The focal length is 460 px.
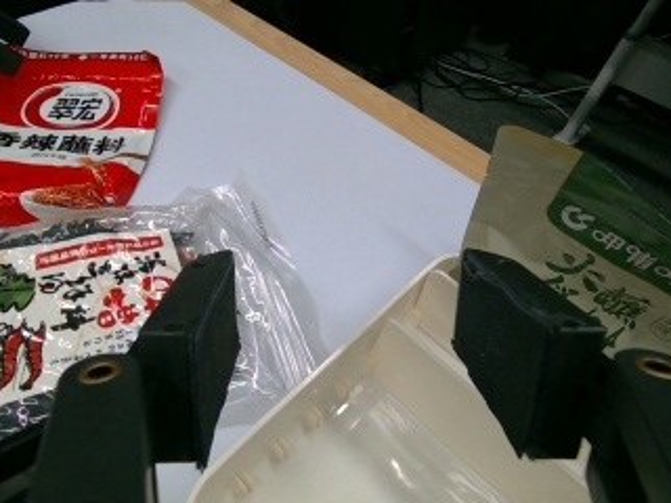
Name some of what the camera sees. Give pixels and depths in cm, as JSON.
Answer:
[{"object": "matte brown paper pouch", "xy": [619, 242], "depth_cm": 18.4}, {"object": "cream tray", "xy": [368, 418], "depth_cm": 27.3}]

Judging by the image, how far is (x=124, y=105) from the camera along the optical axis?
0.411 m

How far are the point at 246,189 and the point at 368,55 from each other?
4.863 feet

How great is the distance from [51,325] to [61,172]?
0.145 m

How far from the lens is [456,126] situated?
1.675 meters

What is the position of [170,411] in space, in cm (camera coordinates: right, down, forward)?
(-2.5, 2.5, 6.8)

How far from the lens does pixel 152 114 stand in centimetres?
41.0

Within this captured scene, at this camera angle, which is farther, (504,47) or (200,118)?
(504,47)

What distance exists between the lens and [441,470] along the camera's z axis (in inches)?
10.25

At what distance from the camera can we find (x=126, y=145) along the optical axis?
0.382m

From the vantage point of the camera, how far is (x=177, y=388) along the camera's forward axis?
0.068 meters

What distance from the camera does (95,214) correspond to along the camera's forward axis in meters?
0.317

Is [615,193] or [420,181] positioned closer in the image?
[615,193]

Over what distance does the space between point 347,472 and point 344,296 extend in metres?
0.117

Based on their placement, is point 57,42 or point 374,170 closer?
point 374,170

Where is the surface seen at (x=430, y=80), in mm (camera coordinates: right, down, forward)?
(379, -686, 1851)

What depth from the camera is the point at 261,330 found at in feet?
0.949

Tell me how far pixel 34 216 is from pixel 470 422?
32.2cm
